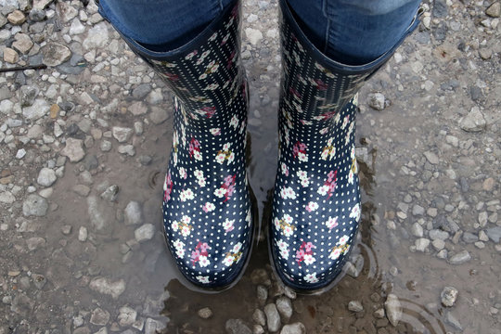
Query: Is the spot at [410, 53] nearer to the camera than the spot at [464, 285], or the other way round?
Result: the spot at [464, 285]
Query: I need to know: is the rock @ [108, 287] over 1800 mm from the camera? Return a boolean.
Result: false
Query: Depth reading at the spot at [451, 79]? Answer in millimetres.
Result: around 1159 mm
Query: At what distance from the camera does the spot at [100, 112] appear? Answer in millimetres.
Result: around 1139 mm
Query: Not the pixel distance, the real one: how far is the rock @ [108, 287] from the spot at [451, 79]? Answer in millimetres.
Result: around 570 mm
